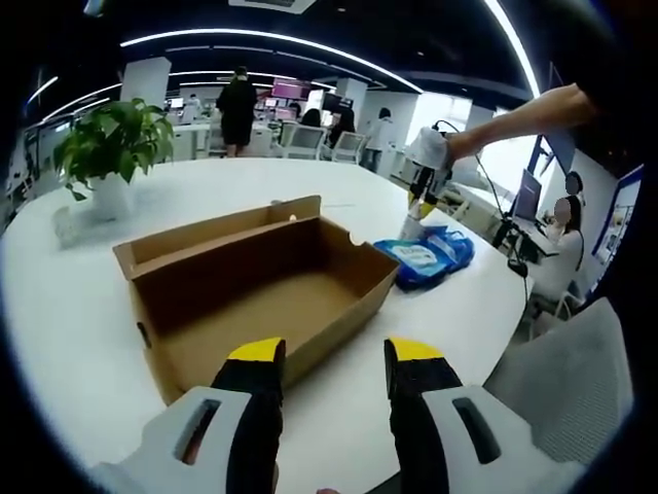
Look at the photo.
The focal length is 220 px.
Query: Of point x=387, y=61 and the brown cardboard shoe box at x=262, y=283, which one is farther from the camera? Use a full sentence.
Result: Comparing how far the brown cardboard shoe box at x=262, y=283 and point x=387, y=61 are from the camera, the farther is point x=387, y=61.
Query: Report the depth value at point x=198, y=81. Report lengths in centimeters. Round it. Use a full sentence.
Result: Seen from the camera, point x=198, y=81 lies at a depth of 401 cm.
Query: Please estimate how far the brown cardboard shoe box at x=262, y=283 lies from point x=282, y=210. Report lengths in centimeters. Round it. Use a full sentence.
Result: Measured point to point, the brown cardboard shoe box at x=262, y=283 and point x=282, y=210 are 17 cm apart.
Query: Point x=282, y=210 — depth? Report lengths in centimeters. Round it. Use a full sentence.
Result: Looking through the camera, point x=282, y=210 is about 42 cm away.
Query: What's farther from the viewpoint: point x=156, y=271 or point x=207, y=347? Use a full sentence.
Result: Of point x=156, y=271 and point x=207, y=347, the one sitting further away is point x=207, y=347.
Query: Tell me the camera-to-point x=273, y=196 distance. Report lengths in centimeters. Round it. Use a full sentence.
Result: Measured from the camera, point x=273, y=196 is 61 cm away.
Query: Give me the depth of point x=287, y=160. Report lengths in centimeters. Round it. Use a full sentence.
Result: Point x=287, y=160 lies at roughly 106 cm from the camera.
